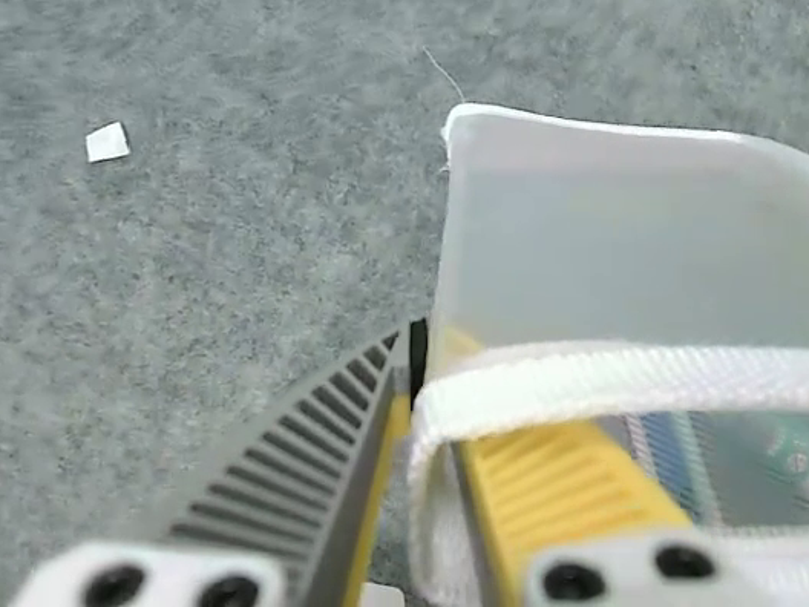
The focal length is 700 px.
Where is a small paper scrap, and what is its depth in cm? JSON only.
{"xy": [109, 143], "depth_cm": 26.0}
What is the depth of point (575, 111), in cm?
27.9
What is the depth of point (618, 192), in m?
0.276
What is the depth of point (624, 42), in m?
0.280
